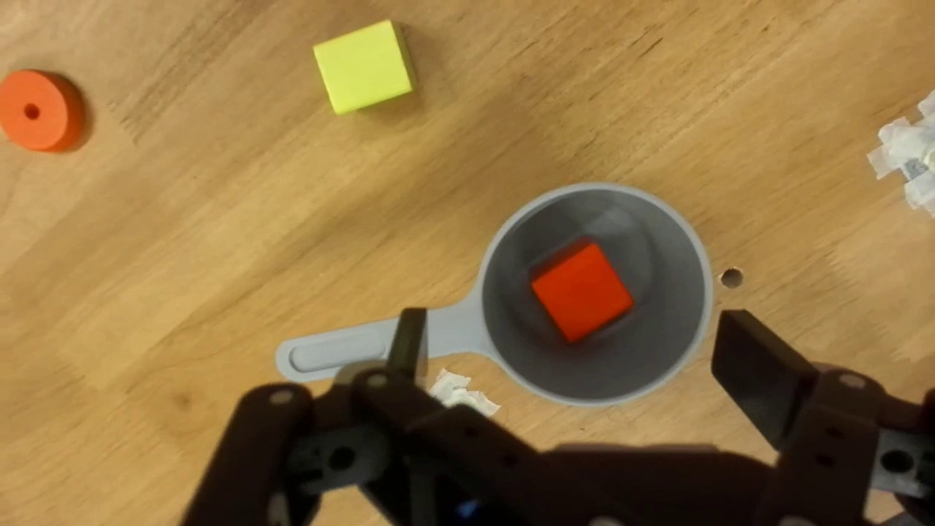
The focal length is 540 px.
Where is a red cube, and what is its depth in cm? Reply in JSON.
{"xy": [581, 291], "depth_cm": 22.8}
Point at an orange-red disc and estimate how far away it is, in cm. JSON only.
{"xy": [45, 121], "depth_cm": 24.8}
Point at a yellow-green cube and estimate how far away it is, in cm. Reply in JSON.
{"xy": [366, 68], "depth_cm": 21.6}
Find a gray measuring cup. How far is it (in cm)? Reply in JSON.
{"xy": [671, 291], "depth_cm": 22.2}
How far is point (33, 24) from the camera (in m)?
0.250
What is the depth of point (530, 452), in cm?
8.7
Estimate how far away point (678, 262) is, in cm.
21.2
